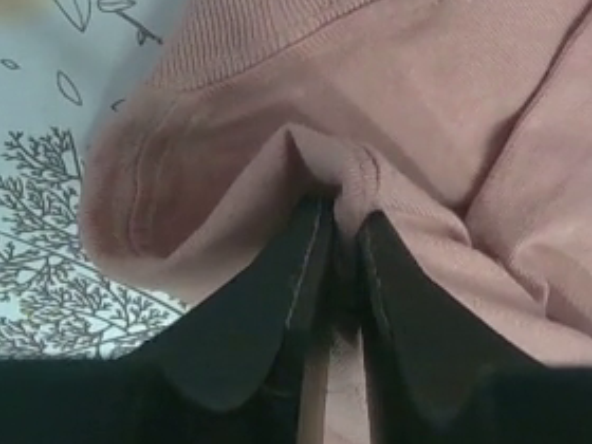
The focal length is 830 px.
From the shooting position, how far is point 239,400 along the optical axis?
0.066m

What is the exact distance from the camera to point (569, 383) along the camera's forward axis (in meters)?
0.033

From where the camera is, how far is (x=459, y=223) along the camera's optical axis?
0.179 meters

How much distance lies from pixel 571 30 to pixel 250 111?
0.221ft

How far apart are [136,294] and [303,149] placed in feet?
0.211

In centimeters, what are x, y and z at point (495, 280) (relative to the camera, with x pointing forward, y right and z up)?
(18.8, 4.5, -1.3)

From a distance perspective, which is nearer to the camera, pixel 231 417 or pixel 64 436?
pixel 64 436

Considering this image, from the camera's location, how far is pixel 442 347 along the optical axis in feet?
0.274

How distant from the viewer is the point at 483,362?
0.261 feet

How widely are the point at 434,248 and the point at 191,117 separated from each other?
0.056 meters

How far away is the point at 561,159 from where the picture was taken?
180mm

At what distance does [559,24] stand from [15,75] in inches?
4.16

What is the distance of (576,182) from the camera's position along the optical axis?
0.605ft

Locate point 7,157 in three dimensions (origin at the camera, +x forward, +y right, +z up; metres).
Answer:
(0.163, -0.056, 0.013)

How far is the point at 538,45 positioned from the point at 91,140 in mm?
91

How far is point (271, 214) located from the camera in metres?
0.153

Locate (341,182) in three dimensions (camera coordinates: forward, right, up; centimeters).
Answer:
(14.5, 0.8, 0.7)

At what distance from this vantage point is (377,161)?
0.492 feet

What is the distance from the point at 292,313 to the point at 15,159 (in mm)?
89
